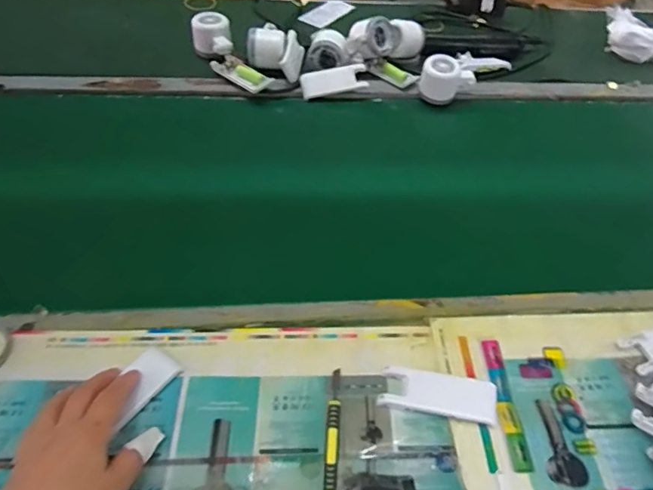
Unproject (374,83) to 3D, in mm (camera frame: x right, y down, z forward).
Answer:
(78, -257, 810)

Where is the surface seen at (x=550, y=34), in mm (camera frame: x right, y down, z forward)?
(433, -406, 956)

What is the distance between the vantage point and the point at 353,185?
28.28 inches

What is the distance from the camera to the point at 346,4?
1005 mm

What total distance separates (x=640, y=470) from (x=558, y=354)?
11.8 cm

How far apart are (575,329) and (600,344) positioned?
27 mm

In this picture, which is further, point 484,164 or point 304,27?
point 304,27

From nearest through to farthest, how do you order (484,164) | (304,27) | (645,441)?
(645,441) < (484,164) < (304,27)

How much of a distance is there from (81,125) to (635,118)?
893 mm

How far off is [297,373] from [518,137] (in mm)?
531

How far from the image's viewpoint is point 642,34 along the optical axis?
885 mm

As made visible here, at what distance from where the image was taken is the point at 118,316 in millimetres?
504

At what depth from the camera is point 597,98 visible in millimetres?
829

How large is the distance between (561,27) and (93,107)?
33.75 inches

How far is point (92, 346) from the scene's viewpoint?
0.483m

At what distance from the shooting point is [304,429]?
431 millimetres

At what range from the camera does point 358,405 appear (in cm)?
44.2

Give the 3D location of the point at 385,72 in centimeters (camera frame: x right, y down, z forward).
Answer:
(10.0, -28.7, 84.3)

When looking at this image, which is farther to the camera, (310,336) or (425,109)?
(425,109)

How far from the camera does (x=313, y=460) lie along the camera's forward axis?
0.412 metres

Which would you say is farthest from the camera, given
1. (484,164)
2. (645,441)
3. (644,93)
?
(644,93)

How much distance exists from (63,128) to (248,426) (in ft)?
1.862

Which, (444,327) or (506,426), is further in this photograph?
(444,327)
